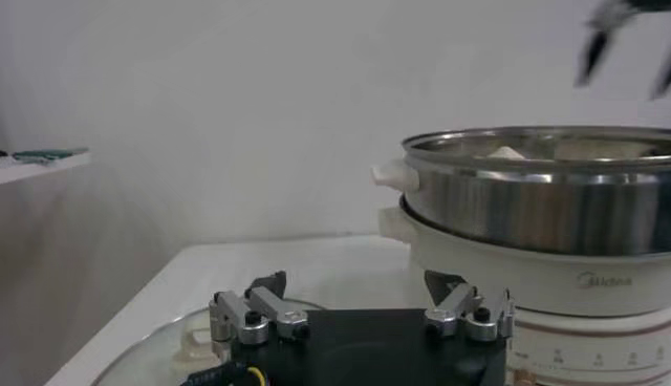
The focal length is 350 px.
What's nearer the camera in this picture, the steamer @ (546, 198) or the spot at (124, 282)? Reply in plain English. Answer: Weighing the steamer @ (546, 198) against the spot at (124, 282) for camera distance, the nearer is the steamer @ (546, 198).
Depth of the spot at (606, 92) minus depth of the spot at (436, 218), in cm? Reply in plain English. Answer: Depth-wise, the spot at (606, 92) exceeds the spot at (436, 218) by 31.5 cm.
What is the distance between the camera and the spot at (272, 190), in cm? Reply in plain English. Answer: From where the picture was taken, the spot at (272, 190) is about 68.4 cm away.
Camera distance of the spot at (382, 262), in cm? Reply in plain English. Answer: In camera coordinates, the spot at (382, 262) has a depth of 58.7 cm.
